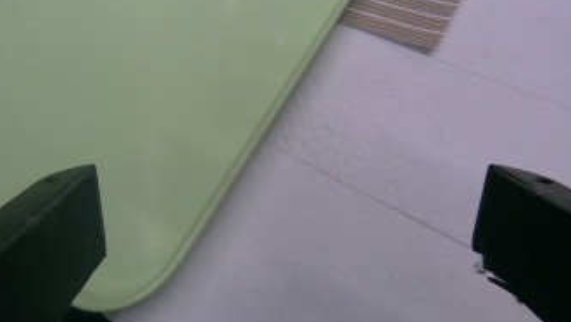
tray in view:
Yes.
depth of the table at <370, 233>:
17.4 cm.
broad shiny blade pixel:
Not in view.
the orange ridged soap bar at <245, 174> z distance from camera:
Orange ridged soap bar not visible.
